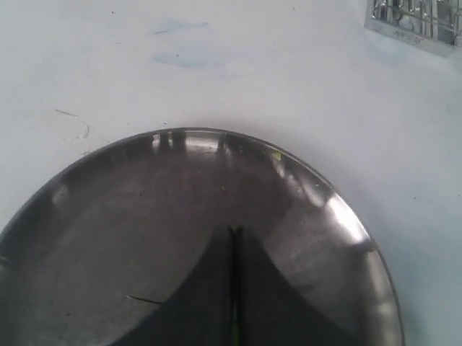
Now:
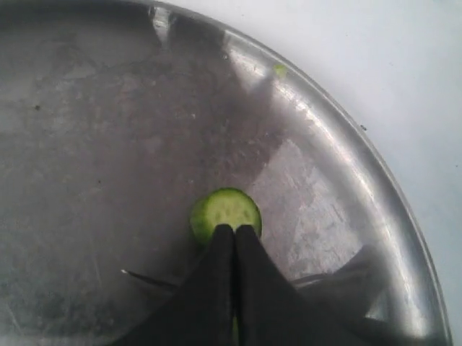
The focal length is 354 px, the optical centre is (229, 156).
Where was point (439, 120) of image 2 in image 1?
[401, 161]
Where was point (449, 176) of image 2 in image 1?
[412, 204]
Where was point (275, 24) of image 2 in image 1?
[260, 124]
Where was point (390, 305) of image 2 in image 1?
[359, 307]
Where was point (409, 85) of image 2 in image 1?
[372, 139]
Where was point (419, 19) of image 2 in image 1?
[379, 82]
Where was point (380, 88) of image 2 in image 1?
[346, 148]
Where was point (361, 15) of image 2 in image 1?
[327, 95]
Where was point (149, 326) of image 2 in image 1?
on the gripper
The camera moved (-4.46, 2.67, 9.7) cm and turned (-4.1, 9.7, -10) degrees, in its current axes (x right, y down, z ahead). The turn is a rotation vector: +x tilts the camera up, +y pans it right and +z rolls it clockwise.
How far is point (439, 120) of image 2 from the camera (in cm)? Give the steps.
In image 1: (401, 161)
Lens distortion: small
Without the rotation = (401, 161) rotated by (4.1, -9.7, 10) degrees = (331, 159)
Shift in x = 331 - 439 = -108 px
Pixels from centre = 331 - 229 = 102 px
Depth = (focal length · move right - pixels from centre · move ahead) / shift = (354 · (-4.46) - 102 · 9.7) / (-108) = (-1578.84 - 989.4) / (-108) = -2568.24 / (-108) = 23.8 cm
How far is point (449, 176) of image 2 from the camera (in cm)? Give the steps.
In image 1: (412, 204)
Lens distortion: small
Without the rotation = (412, 204) rotated by (4.1, -9.7, 10) degrees = (333, 200)
Shift in x = 333 - 449 = -116 px
Pixels from centre = 333 - 229 = 104 px
Depth = (focal length · move right - pixels from centre · move ahead) / shift = (354 · (-4.46) - 104 · 9.7) / (-116) = (-1578.84 - 1008.8) / (-116) = -2587.64 / (-116) = 22.3 cm
